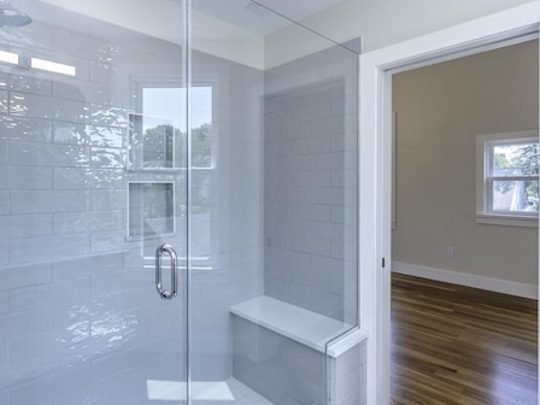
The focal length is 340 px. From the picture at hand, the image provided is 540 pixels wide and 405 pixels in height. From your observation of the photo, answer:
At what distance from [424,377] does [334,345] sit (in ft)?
3.25

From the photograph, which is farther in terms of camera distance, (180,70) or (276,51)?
(276,51)

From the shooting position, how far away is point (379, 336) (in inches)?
78.9

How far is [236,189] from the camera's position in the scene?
2521 mm

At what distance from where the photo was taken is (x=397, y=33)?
1870 mm

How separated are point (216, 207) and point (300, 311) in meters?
0.95

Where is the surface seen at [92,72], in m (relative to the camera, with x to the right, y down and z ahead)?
(-0.95, -0.69, 1.86)

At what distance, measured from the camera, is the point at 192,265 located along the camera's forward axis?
226cm

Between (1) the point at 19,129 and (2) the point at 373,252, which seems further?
(2) the point at 373,252

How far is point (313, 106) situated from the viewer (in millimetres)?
2390

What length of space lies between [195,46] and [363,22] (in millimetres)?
1066

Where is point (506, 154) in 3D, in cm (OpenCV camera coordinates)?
(297, -60, 412)

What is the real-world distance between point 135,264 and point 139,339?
0.44 meters

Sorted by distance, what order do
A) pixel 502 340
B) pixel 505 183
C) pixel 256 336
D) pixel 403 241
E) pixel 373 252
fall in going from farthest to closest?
pixel 403 241, pixel 505 183, pixel 502 340, pixel 256 336, pixel 373 252

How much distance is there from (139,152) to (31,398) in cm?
134

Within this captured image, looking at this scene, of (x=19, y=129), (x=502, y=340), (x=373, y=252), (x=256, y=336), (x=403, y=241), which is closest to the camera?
(x=19, y=129)

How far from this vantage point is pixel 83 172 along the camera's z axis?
1.84 m

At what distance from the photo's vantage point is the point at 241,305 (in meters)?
2.48

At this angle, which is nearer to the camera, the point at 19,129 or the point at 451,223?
the point at 19,129

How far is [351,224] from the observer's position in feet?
7.07

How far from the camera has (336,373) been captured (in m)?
1.83

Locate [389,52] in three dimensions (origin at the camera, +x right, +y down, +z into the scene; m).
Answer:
(0.68, -0.84, 1.88)

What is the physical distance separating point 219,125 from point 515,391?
2649mm
